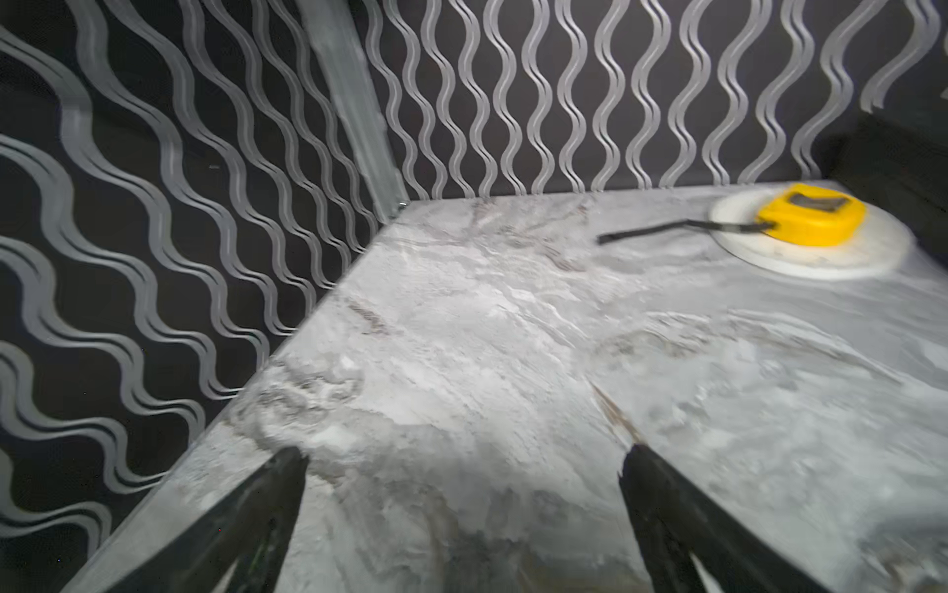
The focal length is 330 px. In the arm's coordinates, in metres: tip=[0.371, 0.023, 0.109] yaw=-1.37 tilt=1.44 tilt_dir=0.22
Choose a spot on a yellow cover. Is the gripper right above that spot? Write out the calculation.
Yellow cover: pixel (817, 217)
Where the gripper would land: (504, 587)
Gap right in the image ≈ 0.259 m
Gap up in the image ≈ 0.180 m
Image right, in the arm's axes = (cos(yaw), sin(yaw)) = (cos(-1.37), sin(-1.37)) = (0.199, -0.980)
Image up, in the arm's axes = (-sin(yaw), cos(yaw)) = (0.980, 0.199)
Move = gap right × image right + gap up × image up = 0.259 × (0.199, -0.980) + 0.180 × (0.980, 0.199) = (0.228, -0.218) m
New position = tip + move = (0.371, 0.023) + (0.228, -0.218) = (0.599, -0.195) m
Distance to move = √(0.228² + (-0.218)²) = 0.315 m
Lined up (within 0.02 m)? 0.315 ≥ 0.02, so no
